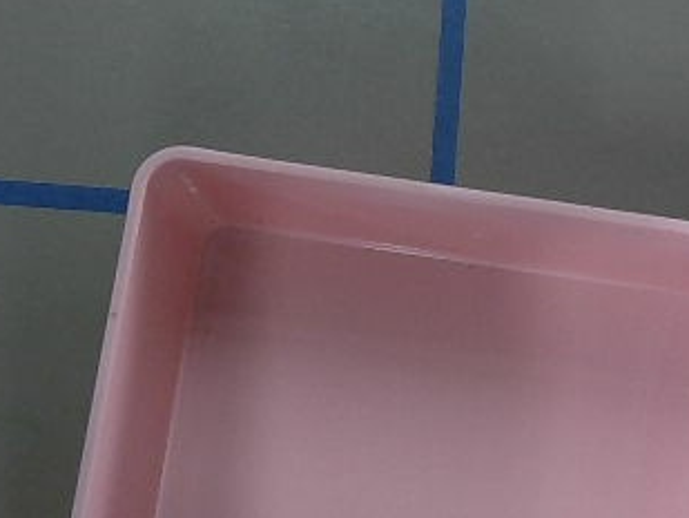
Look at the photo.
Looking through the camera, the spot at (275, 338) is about 41.8 centimetres away.
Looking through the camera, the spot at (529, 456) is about 41.7 centimetres away.
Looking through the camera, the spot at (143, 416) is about 37.0 centimetres away.
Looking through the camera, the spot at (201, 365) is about 41.7 centimetres away.
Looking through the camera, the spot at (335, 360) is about 41.8 centimetres away.
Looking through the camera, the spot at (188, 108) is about 42.8 centimetres away.
